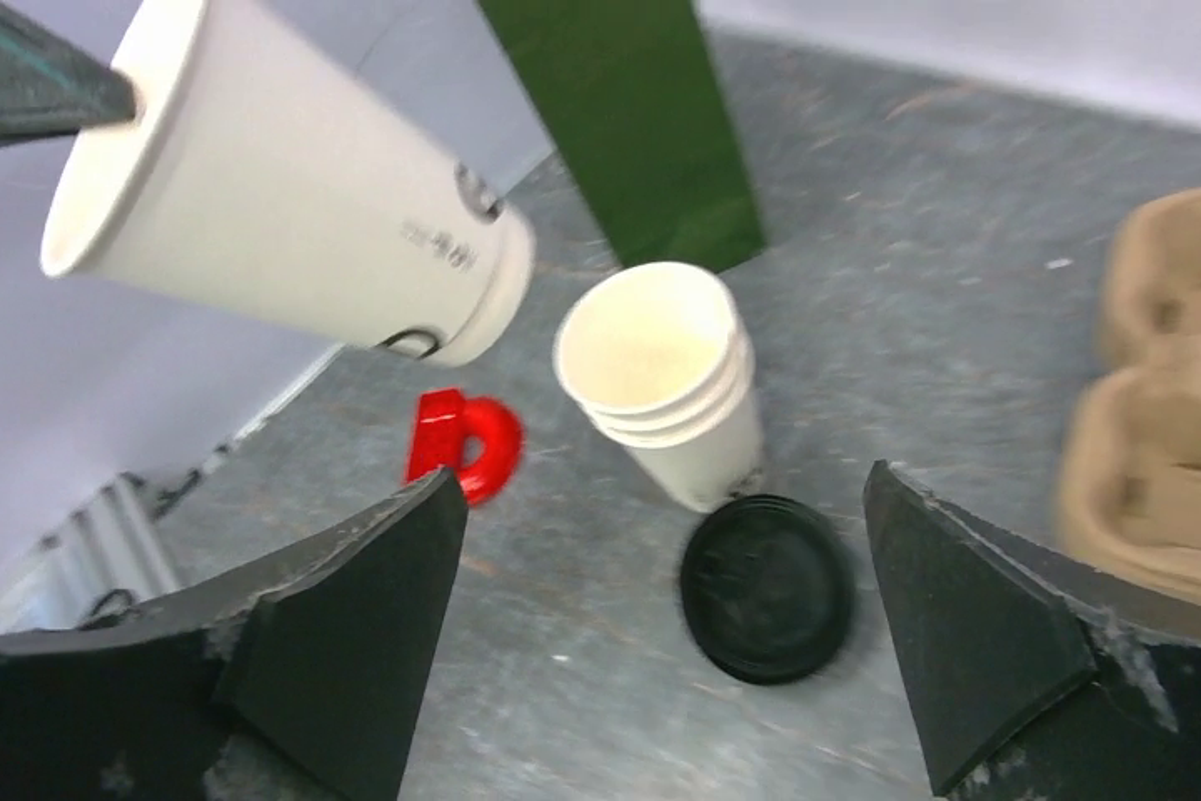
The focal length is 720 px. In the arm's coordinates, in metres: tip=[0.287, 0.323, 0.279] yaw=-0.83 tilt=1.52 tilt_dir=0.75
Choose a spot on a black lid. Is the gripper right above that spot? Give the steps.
Black lid: pixel (764, 574)
Going straight down, the gripper lands at: (817, 742)
Offset right in the picture ≈ -0.014 m
Offset up in the picture ≈ 0.077 m
Picture right, in the arm's axes = (cos(yaw), sin(yaw)) = (cos(-0.83), sin(-0.83)) = (0.675, -0.738)
Picture up, in the arm's axes = (-sin(yaw), cos(yaw)) = (0.738, 0.675)
Move = offset right × picture right + offset up × picture up = -0.014 × (0.675, -0.738) + 0.077 × (0.738, 0.675) = (0.047, 0.062) m
Target = tip + move = (0.287, 0.323) + (0.047, 0.062) = (0.334, 0.385) m
Distance to move = √(0.047² + 0.062²) = 0.078 m
Lined up (within 0.02 m)? 0.078 ≥ 0.02, so no
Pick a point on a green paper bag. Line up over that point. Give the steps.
Green paper bag: pixel (608, 57)
Going straight down, the gripper lands at: (817, 742)
Offset right in the picture ≈ -0.054 m
Offset up in the picture ≈ 0.322 m
Picture right, in the arm's axes = (cos(yaw), sin(yaw)) = (cos(-0.83), sin(-0.83)) = (0.675, -0.738)
Picture up, in the arm's axes = (-sin(yaw), cos(yaw)) = (0.738, 0.675)
Move = offset right × picture right + offset up × picture up = -0.054 × (0.675, -0.738) + 0.322 × (0.738, 0.675) = (0.201, 0.257) m
Target = tip + move = (0.287, 0.323) + (0.201, 0.257) = (0.488, 0.580) m
Distance to move = √(0.201² + 0.257²) = 0.326 m
Already lined up (within 0.02 m)? 0.326 ≥ 0.02, so no
